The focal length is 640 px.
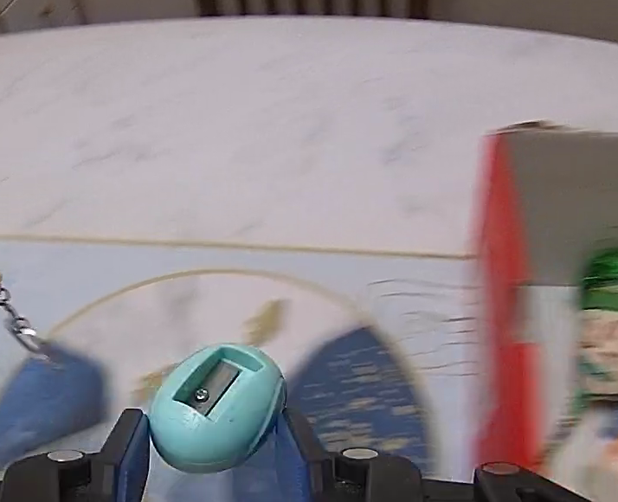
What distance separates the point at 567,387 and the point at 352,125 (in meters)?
0.256

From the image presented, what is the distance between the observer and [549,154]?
305mm

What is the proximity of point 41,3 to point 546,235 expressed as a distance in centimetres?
112.6

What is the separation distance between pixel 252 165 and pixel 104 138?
0.436 feet

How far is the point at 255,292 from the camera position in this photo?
1.260ft

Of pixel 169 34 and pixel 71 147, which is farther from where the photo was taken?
pixel 169 34

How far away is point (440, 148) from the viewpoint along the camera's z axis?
18.26 inches

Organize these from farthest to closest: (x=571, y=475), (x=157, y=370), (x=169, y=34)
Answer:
(x=169, y=34) → (x=157, y=370) → (x=571, y=475)

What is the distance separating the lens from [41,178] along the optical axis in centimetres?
47.3

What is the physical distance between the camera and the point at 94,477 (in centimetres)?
9.4

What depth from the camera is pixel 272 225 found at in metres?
0.420

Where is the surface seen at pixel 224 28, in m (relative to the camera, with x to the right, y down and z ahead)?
(-0.078, -0.218, 0.607)

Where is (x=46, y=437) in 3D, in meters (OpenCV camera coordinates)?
(-0.141, 0.102, 0.322)

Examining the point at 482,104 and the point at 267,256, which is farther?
the point at 482,104

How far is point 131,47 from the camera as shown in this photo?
598 mm

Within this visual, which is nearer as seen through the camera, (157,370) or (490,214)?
(490,214)

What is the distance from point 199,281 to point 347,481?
0.302m

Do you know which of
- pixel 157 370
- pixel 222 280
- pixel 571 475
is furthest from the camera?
pixel 222 280

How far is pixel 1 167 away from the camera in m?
0.489

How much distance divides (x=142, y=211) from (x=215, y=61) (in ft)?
0.637

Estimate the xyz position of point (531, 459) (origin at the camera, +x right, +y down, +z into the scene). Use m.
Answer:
(0.072, 0.064, 0.188)

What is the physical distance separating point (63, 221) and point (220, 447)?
357 millimetres

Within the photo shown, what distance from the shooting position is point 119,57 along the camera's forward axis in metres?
0.587
